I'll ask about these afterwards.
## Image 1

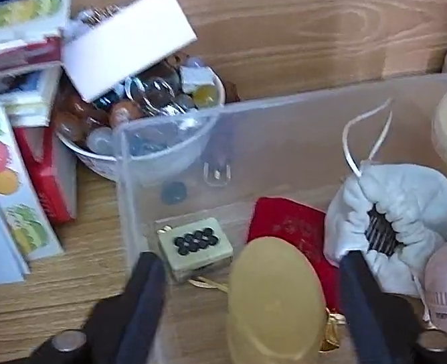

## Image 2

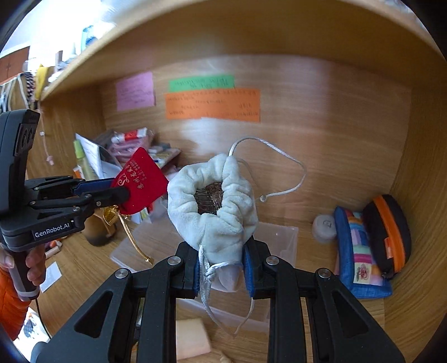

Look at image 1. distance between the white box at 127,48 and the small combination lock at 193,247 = 11.1 cm
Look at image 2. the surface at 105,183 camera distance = 17.3 cm
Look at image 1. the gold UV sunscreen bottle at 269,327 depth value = 9.2 cm
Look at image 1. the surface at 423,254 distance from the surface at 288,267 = 11.0 cm
